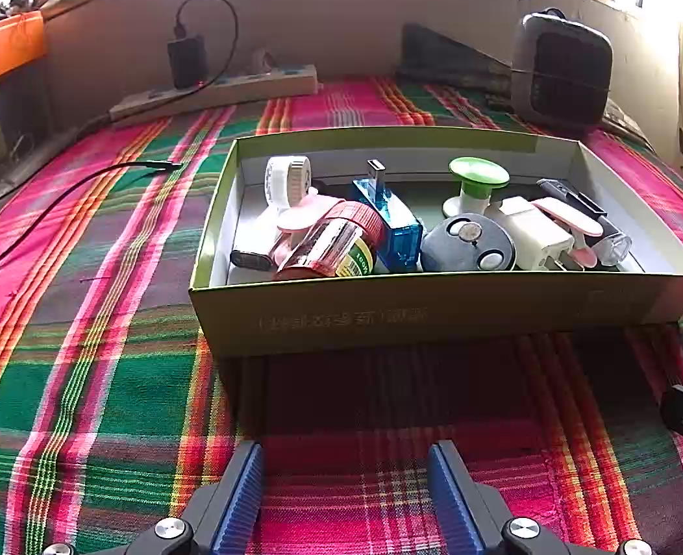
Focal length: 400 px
From the viewpoint of this photo, the green box at (441, 313) is 14.3 cm away.
From the viewpoint of this photo, the plaid cloth at (84, 402) is 13.5 cm away.
From the viewpoint of this photo, the spot at (264, 369) is 14.7 cm away.
From the viewpoint of this photo, the spot at (337, 309) is 13.7 cm away.
From the viewpoint of this photo, the spot at (471, 114) is 39.7 cm away.
From the viewpoint of this photo, the spot at (137, 314) is 17.2 cm away.
Of the spot at (474, 439) and the spot at (412, 254), the one in front from the camera's view is the spot at (474, 439).
